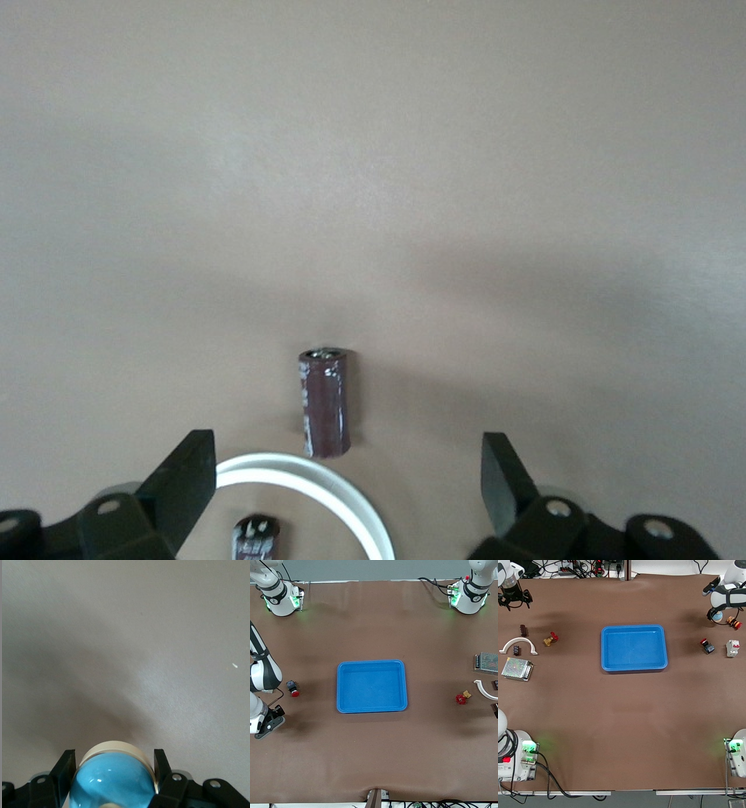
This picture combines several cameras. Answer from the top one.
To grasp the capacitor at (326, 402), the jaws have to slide left.
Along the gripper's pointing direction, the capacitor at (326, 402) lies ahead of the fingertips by 100 mm.
